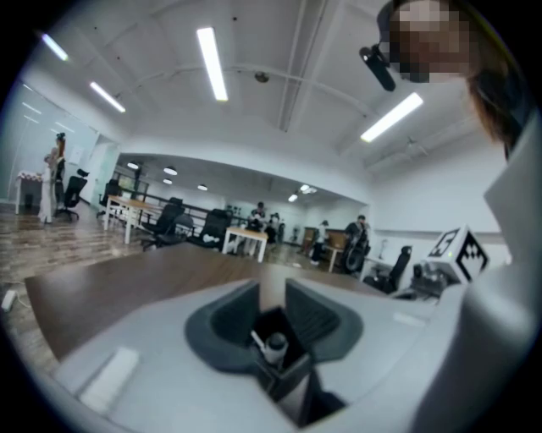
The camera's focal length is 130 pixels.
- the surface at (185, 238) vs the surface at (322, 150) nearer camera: surface at (185, 238)
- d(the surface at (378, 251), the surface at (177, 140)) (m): 5.66
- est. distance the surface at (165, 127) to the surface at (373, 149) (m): 5.37
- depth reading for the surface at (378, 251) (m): 2.56
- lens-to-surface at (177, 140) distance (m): 2.46
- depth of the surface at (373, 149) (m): 2.39
